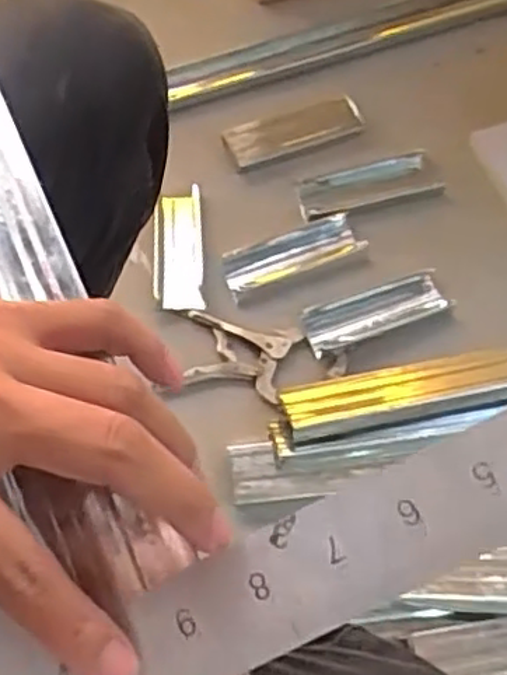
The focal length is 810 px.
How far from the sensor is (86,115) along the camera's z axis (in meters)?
0.357

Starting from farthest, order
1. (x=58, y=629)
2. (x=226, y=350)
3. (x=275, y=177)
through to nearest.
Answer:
1. (x=275, y=177)
2. (x=226, y=350)
3. (x=58, y=629)

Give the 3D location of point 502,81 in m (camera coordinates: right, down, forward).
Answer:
(0.261, -0.271, 0.872)

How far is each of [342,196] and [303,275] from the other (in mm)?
93

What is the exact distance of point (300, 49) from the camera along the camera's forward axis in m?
0.900

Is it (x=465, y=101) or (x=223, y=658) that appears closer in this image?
(x=223, y=658)

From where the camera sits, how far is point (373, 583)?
0.255 metres

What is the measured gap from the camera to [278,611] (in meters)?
0.256

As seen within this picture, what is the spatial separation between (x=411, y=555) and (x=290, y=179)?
0.608 m

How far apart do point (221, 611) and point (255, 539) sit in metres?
0.024

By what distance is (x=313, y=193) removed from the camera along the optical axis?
0.823 meters

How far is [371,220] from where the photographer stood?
804 millimetres

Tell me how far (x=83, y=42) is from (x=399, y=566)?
274mm

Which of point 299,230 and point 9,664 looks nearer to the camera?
point 9,664

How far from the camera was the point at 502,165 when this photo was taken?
0.833m

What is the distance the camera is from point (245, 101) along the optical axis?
0.867 meters

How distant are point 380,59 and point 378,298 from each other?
0.985 ft

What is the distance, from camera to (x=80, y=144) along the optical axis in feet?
1.192

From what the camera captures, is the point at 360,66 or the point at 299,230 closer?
the point at 299,230

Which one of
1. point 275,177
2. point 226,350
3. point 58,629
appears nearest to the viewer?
point 58,629

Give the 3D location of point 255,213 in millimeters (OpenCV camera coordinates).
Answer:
(1, -128, 833)

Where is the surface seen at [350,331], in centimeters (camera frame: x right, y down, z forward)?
(8.8, -0.7, 75.8)

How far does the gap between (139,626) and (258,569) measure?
0.137 ft
